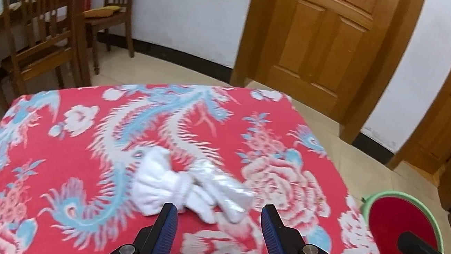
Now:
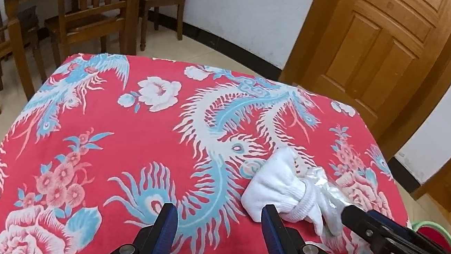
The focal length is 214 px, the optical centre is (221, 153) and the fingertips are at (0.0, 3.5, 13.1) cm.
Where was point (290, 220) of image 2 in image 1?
[179, 211]
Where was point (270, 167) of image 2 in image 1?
[142, 166]
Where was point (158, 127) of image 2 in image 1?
[76, 148]
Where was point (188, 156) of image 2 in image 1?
[97, 168]
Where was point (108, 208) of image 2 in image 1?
[41, 217]
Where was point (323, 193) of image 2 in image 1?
[210, 182]
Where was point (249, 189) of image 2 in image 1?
[133, 188]
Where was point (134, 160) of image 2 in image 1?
[58, 178]
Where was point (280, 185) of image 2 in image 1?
[152, 181]
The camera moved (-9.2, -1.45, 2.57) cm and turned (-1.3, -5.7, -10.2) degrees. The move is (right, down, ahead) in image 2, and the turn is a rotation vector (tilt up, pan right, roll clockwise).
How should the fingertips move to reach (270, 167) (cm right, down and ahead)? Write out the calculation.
Same point in image 1: (142, 166)
Lens distortion: small
Corrected for the turn = (142, 166) rotated by (1.3, 5.7, 10.2) degrees = (165, 149)
Parallax in x = 165 - 270 = -105 px
Pixels from centre = 165 - 221 = -56 px
Depth = (focal length * move right - pixels from centre * move ahead) / parallax = (214 * (-9.2) - (-56) * 2.57) / (-105) = (-1968.8 - (-143.92)) / (-105) = -1824.88 / (-105) = 17.4 cm
Right of the camera = (x - centre x) * depth / focal length = (270 - 221) * 17.4 / 214 = 4.0 cm
Down from the camera = (y - centre y) * depth / focal length = (167 - 153) * 17.4 / 214 = 1.1 cm
Offset = (right, down, depth) - fingertips = (4.0, 1.1, 17.4) - (0.0, 3.5, 13.1) = (4.0, -2.4, 4.3) cm
Between the fingers? no
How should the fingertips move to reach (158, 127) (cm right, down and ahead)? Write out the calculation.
Same point in image 1: (76, 148)
Lens distortion: too large to triangulate
Depth ~ 22.5 cm
Right of the camera ~ -6.8 cm
Down from the camera ~ -2.9 cm
Offset = (right, down, depth) - fingertips = (-6.8, -2.9, 22.5) - (0.0, 3.5, 13.1) = (-6.8, -6.4, 9.4) cm
Between the fingers? no
